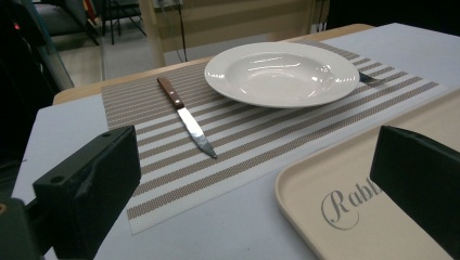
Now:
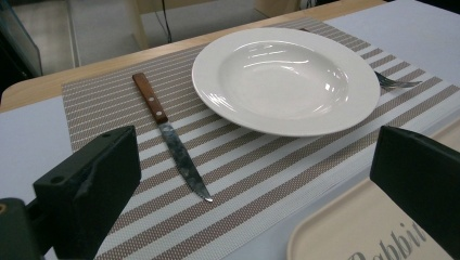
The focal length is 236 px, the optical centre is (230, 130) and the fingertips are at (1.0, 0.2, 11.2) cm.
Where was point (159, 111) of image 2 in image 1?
[178, 100]
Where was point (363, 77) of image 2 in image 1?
[346, 70]
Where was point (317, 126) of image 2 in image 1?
[305, 102]
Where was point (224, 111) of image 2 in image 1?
[229, 93]
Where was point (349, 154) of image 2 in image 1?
[335, 128]
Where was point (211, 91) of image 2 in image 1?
[220, 83]
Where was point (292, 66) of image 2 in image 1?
[286, 68]
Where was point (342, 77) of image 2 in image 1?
[327, 70]
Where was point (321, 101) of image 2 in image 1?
[311, 88]
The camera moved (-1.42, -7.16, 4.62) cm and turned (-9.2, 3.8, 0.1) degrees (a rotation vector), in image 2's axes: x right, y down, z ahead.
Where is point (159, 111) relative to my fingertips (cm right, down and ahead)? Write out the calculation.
In image 1: (178, 100)
Lens distortion: small
With the camera's turn undone = (178, 100) rotated by (9.2, -3.8, -0.1) degrees = (159, 60)
Disparity in y = 60 - 111 = -51 px
Pixels from centre = 60 - 130 = -70 px
Depth = (focal length · move down - pixels from centre · move ahead) / disparity = (236 · (-7.16) - (-70) · 4.62) / (-51) = (-1689.76 - (-323.4)) / (-51) = -1366.36 / (-51) = 26.8 cm
Right of the camera = (x - centre x) · depth / focal length = (159 - 230) · 26.8 / 236 = -8.1 cm
Down from the camera = (y - centre y) · depth / focal length = (111 - 130) · 26.8 / 236 = -2.2 cm
Offset = (right, down, depth) - fingertips = (-8.1, -2.2, 26.8) - (1.0, 0.2, 11.2) = (-9.1, -2.4, 15.6) cm
Is that point where the fingertips would close? no
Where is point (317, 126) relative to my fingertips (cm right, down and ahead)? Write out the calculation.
In image 1: (305, 102)
Lens distortion: small
With the camera's turn undone = (305, 102) rotated by (9.2, -3.8, -0.1) degrees = (290, 63)
Disparity in y = 63 - 126 = -63 px
Pixels from centre = 63 - 130 = -67 px
Depth = (focal length · move down - pixels from centre · move ahead) / disparity = (236 · (-7.16) - (-67) · 4.62) / (-63) = (-1689.76 - (-309.54)) / (-63) = -1380.22 / (-63) = 21.9 cm
Right of the camera = (x - centre x) · depth / focal length = (317 - 230) · 21.9 / 236 = 8.1 cm
Down from the camera = (y - centre y) · depth / focal length = (126 - 130) · 21.9 / 236 = -0.4 cm
Offset = (right, down, depth) - fingertips = (8.1, -0.4, 21.9) - (1.0, 0.2, 11.2) = (7.1, -0.6, 10.7) cm
Is that point where the fingertips would close? no
